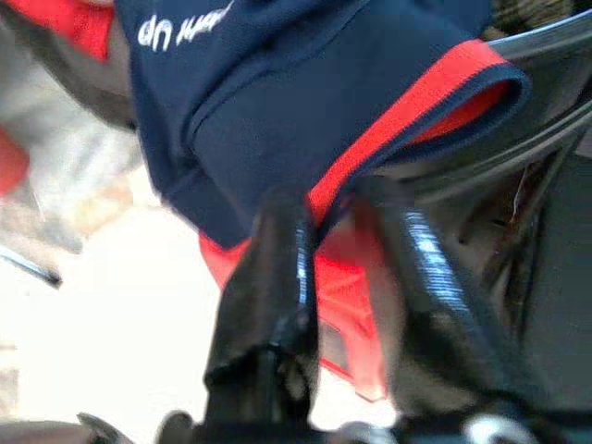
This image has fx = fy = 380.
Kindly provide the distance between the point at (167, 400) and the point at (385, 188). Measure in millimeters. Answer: approx. 814mm
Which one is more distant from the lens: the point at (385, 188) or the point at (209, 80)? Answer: the point at (209, 80)
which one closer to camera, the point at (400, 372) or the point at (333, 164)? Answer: the point at (400, 372)
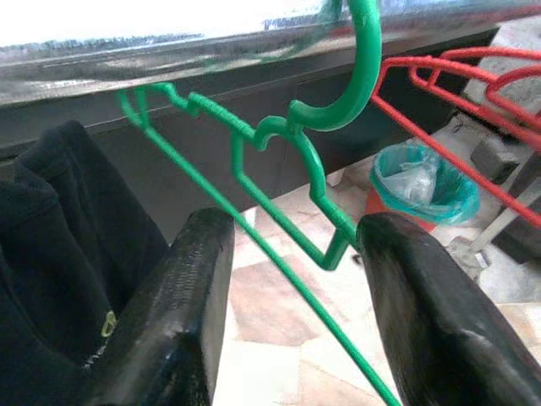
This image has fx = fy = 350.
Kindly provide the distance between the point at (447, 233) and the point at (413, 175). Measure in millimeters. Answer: approx. 294mm
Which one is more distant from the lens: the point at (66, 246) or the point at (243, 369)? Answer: the point at (243, 369)
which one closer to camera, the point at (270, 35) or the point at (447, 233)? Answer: the point at (270, 35)
